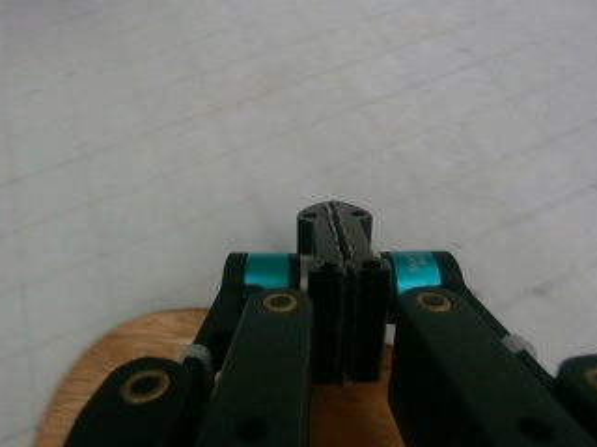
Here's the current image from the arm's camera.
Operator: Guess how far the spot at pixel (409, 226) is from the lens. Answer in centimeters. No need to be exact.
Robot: Looks like 12 cm.
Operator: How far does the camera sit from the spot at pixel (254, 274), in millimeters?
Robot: It's roughly 79 mm from the lens.
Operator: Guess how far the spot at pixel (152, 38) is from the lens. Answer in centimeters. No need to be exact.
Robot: Roughly 16 cm.
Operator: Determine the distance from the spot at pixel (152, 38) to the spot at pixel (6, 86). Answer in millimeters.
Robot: Close to 60 mm.
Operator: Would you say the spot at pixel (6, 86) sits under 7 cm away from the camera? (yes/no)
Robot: No.
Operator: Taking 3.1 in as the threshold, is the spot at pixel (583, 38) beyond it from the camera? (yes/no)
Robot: Yes.
